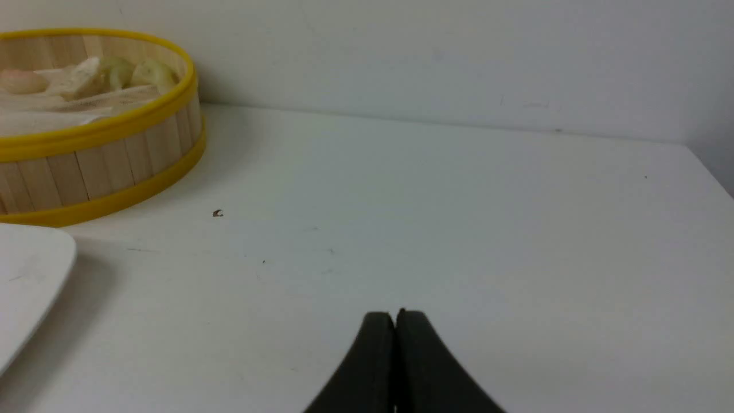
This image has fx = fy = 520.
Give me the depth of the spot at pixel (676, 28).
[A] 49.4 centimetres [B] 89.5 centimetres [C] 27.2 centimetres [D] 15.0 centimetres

A

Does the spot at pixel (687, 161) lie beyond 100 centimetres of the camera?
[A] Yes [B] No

B

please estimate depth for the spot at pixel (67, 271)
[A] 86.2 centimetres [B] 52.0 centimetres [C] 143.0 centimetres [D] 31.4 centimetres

D

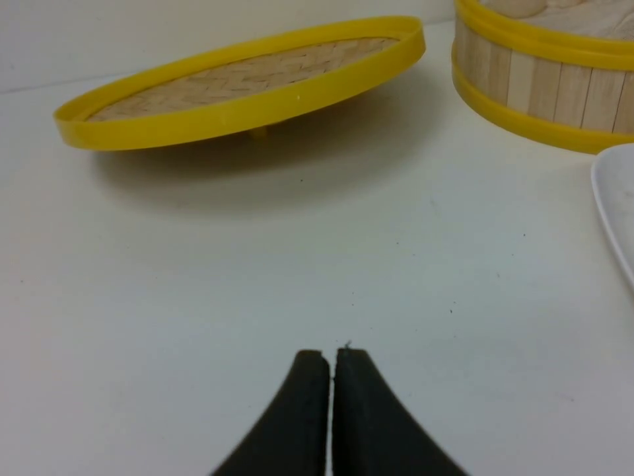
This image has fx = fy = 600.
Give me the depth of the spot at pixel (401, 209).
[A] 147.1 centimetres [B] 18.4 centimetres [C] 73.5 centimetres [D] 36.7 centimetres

D

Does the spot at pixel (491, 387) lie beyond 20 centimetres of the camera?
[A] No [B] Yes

B

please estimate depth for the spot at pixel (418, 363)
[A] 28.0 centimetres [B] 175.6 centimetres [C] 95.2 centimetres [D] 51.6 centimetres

A

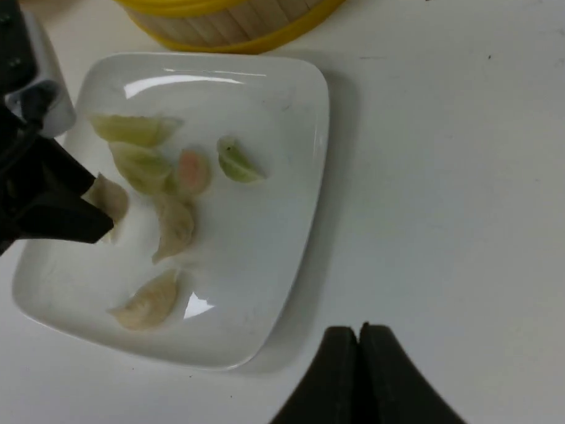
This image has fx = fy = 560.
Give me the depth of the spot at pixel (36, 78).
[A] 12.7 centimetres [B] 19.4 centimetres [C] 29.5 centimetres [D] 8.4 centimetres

C

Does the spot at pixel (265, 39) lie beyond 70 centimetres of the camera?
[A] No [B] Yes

A

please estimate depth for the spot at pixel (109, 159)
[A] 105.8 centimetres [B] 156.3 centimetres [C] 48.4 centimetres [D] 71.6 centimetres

C

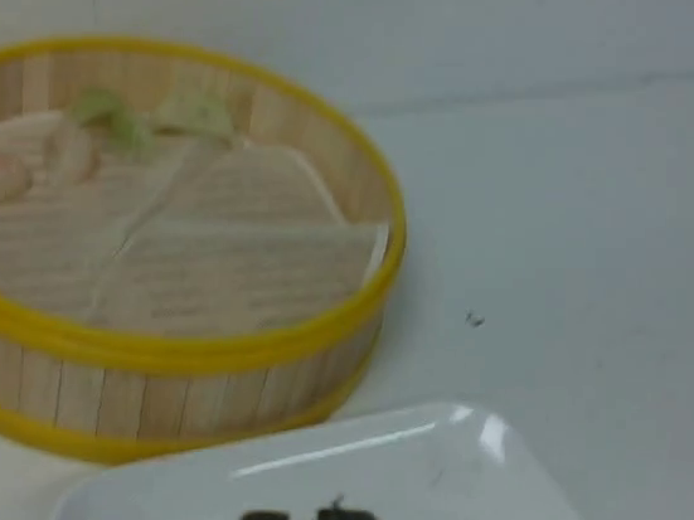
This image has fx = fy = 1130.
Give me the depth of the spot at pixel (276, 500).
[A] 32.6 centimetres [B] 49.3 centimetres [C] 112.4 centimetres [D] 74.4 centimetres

B

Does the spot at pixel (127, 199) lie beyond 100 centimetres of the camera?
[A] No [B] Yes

A

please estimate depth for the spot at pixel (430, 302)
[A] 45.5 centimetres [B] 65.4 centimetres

B

